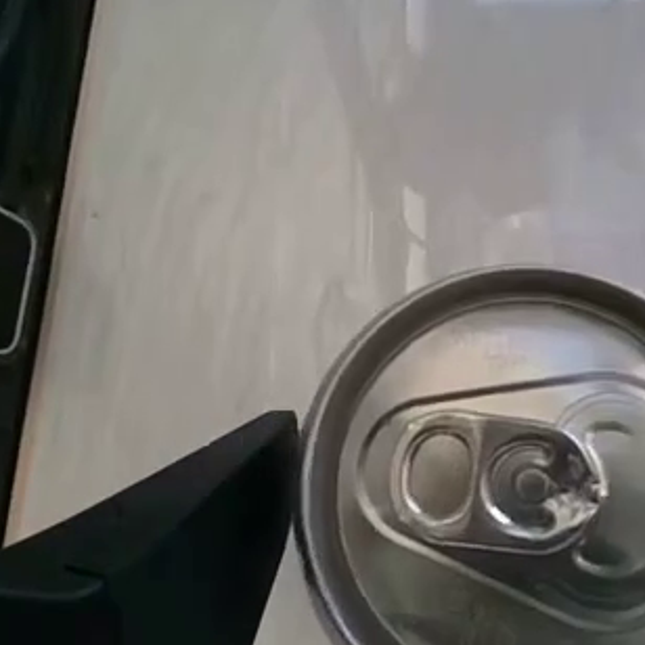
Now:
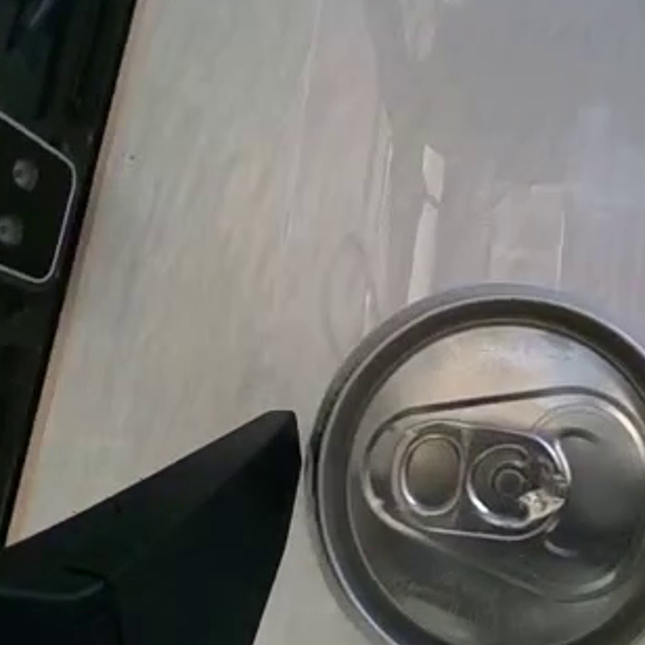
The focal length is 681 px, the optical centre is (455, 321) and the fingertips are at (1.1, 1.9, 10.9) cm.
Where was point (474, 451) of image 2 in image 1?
[488, 448]
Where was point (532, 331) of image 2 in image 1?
[551, 311]
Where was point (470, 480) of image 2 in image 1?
[484, 483]
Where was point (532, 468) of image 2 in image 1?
[559, 467]
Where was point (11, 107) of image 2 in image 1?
out of view
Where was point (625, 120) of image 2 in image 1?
[598, 136]
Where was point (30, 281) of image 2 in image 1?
out of view
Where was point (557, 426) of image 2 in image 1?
[586, 418]
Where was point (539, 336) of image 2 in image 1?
[558, 315]
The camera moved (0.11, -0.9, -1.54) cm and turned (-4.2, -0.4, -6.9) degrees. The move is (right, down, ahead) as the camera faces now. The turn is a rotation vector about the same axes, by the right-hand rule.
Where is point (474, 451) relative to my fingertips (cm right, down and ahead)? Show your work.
Same point in image 1: (488, 448)
Lens distortion: small
Corrected for the turn = (488, 448) rotated by (4.2, 0.4, 6.9) degrees = (480, 400)
Parallax in y = 400 - 451 = -51 px
Pixels from centre = 400 - 321 = 79 px
Depth = (focal length * move down - pixels from centre * move ahead) / parallax = (681 * (-0.9) - 79 * (-1.54)) / (-51) = (-612.9 - (-121.66)) / (-51) = -491.24 / (-51) = 9.6 cm
Right of the camera = (x - centre x) * depth / focal length = (474 - 455) * 9.6 / 681 = 0.3 cm
Down from the camera = (y - centre y) * depth / focal length = (451 - 321) * 9.6 / 681 = 1.8 cm
From the fingertips = (right, down, depth) - fingertips = (0.3, 1.8, 9.6) - (1.1, 1.9, 10.9) = (-0.8, -0.1, -1.3) cm
Is that point where the fingertips would close? yes
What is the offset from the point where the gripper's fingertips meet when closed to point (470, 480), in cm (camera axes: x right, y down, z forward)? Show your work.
Same point in image 1: (484, 483)
Lens distortion: small
Corrected for the turn = (484, 483) rotated by (4.2, 0.4, 6.9) degrees = (472, 434)
Parallax in y = 434 - 480 = -46 px
Pixels from centre = 434 - 321 = 113 px
Depth = (focal length * move down - pixels from centre * move ahead) / parallax = (681 * (-0.9) - 113 * (-1.54)) / (-46) = (-612.9 - (-174.02)) / (-46) = -438.88 / (-46) = 9.5 cm
Right of the camera = (x - centre x) * depth / focal length = (470 - 455) * 9.5 / 681 = 0.2 cm
Down from the camera = (y - centre y) * depth / focal length = (480 - 321) * 9.5 / 681 = 2.2 cm
From the fingertips = (right, down, depth) - fingertips = (0.2, 2.2, 9.5) - (1.1, 1.9, 10.9) = (-0.9, 0.3, -1.4) cm
Is that point where the fingertips would close? yes
